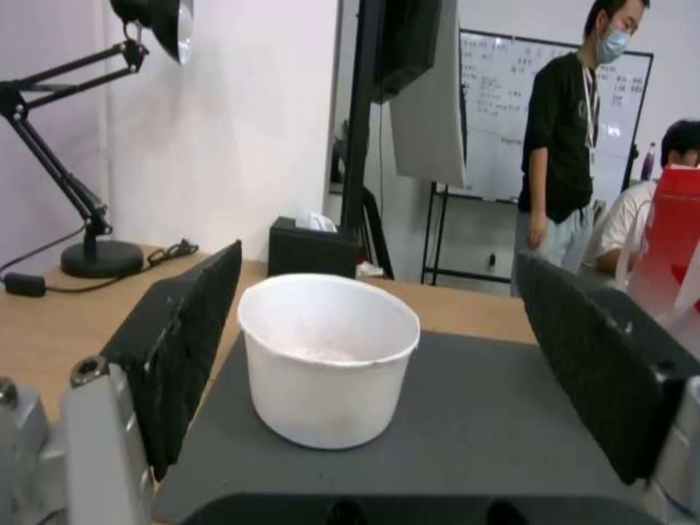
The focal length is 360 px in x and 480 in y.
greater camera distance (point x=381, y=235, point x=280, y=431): Point x=381, y=235
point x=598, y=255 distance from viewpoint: 197.3 cm
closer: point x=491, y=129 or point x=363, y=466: Point x=363, y=466
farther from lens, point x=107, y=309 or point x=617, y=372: Point x=107, y=309
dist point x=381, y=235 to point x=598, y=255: 121.5 cm
